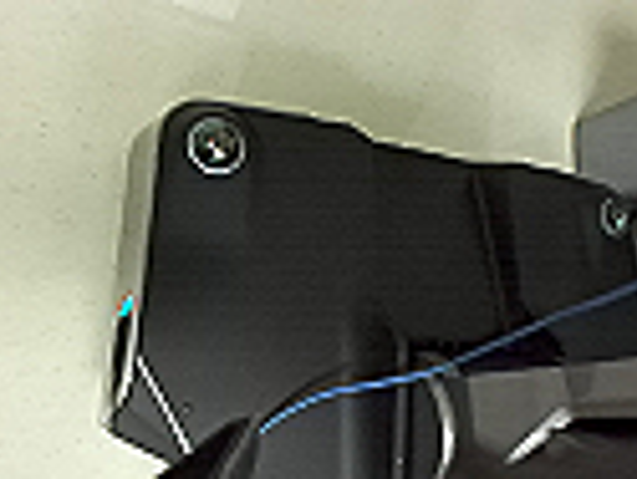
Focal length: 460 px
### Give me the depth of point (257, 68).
78.9 cm.

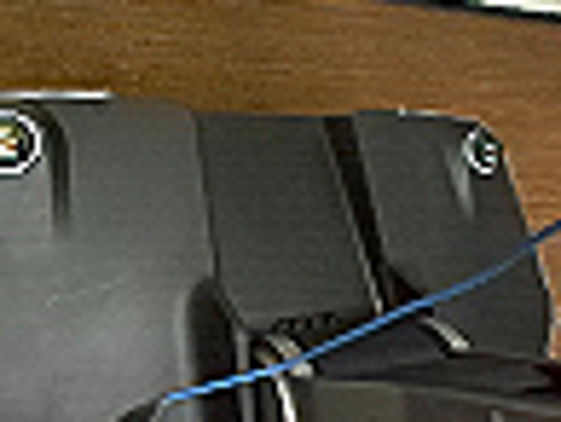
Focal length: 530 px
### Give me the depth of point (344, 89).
82.1 cm.

